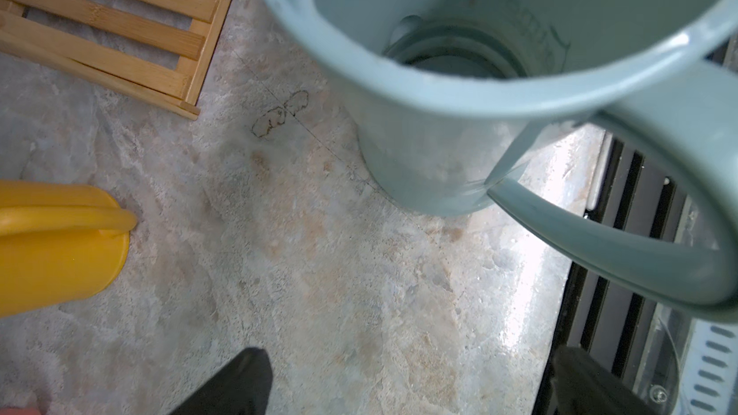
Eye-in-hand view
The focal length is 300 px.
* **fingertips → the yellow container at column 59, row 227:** 24.2 centimeters.
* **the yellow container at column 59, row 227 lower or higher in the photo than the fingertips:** Higher.
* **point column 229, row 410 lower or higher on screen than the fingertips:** Lower.
